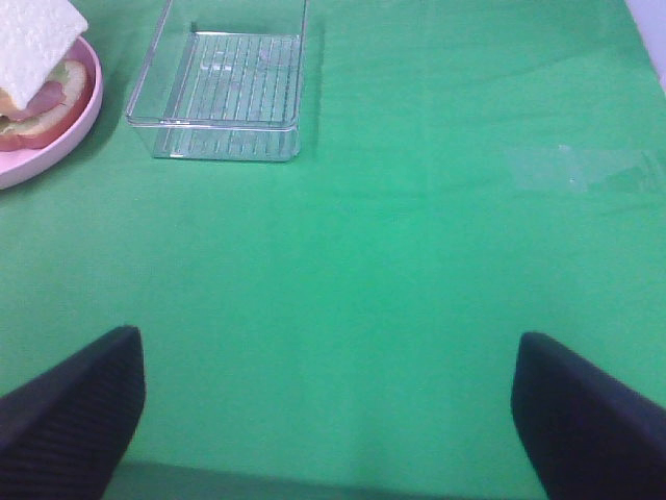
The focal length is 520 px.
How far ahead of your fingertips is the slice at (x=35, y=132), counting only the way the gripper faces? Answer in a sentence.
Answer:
The remaining forward travel before the fingers are even with the slice at (x=35, y=132) is 32.2 cm.
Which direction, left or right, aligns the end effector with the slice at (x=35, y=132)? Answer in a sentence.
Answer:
Horizontally, the slice at (x=35, y=132) is offset from the gripper to the left.
